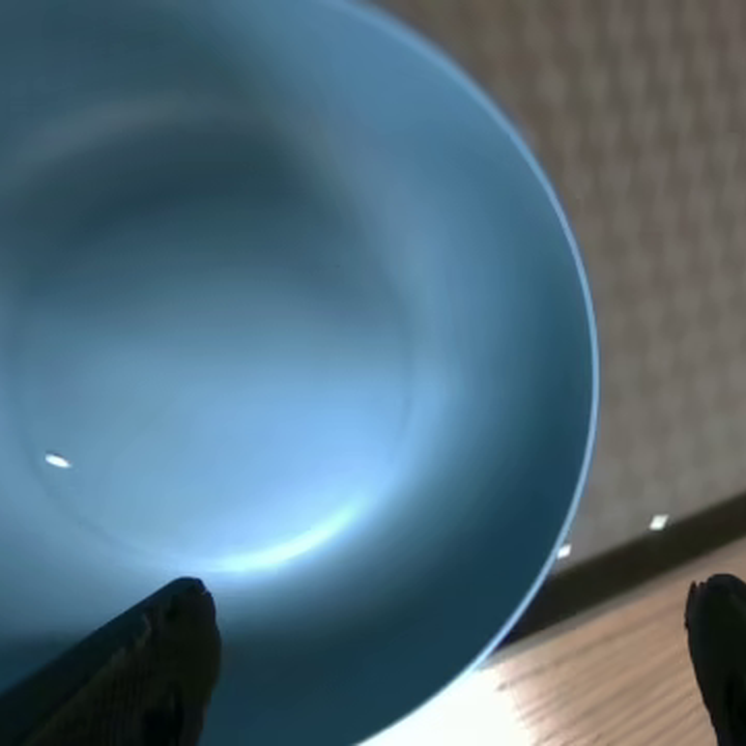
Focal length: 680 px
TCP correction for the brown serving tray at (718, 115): Right: 10.7 cm, then up: 4.8 cm
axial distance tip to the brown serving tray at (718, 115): 21.4 cm
